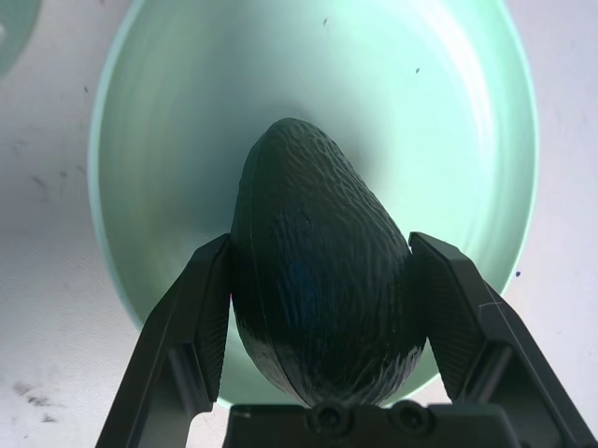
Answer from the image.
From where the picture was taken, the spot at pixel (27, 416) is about 123 mm away.
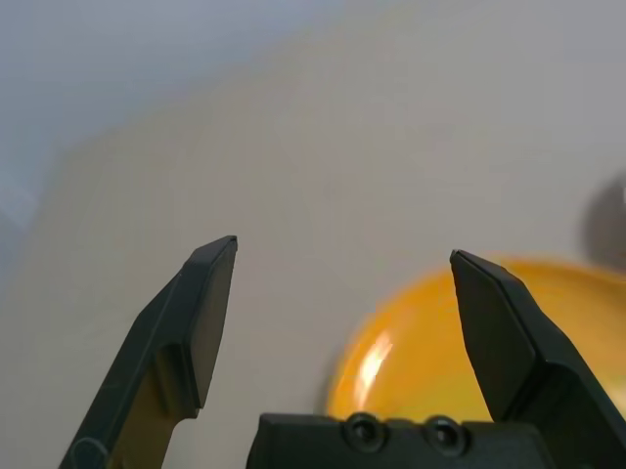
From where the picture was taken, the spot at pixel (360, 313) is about 293 mm away.
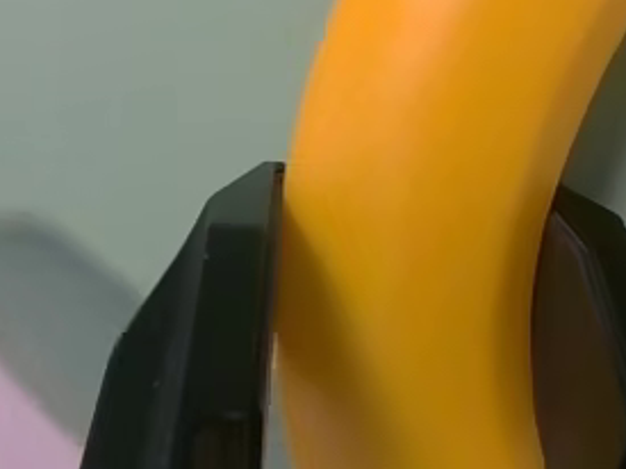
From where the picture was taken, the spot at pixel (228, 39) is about 152 mm away.
